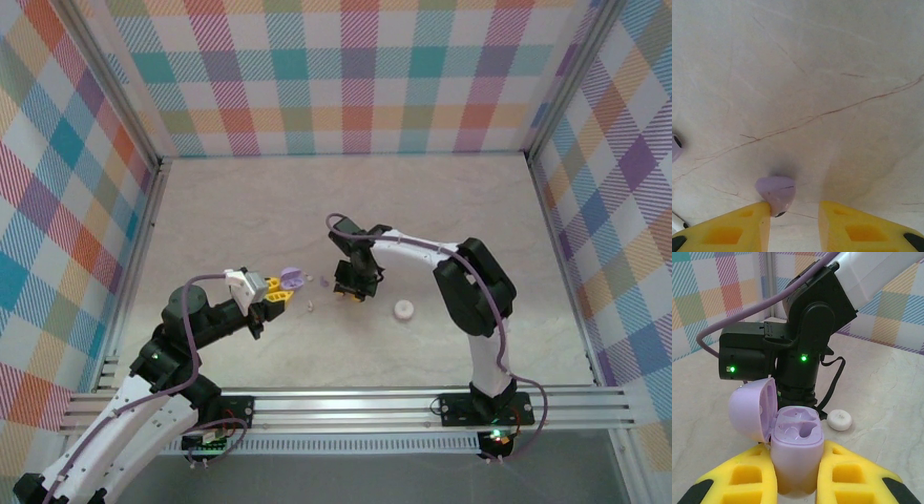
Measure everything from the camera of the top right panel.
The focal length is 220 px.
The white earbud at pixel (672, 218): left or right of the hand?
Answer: Left
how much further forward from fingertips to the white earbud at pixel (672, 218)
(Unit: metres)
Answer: 0.028 meters
